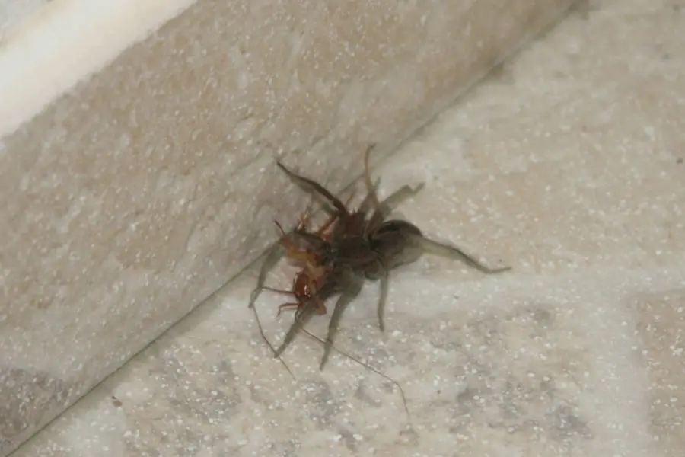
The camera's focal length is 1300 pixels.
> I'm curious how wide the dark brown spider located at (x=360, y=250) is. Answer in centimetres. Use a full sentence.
Width-wise, the dark brown spider located at (x=360, y=250) comes in at 3.3 centimetres.
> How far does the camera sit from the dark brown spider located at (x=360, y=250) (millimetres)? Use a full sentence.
The camera is separated from the dark brown spider located at (x=360, y=250) by 219 millimetres.
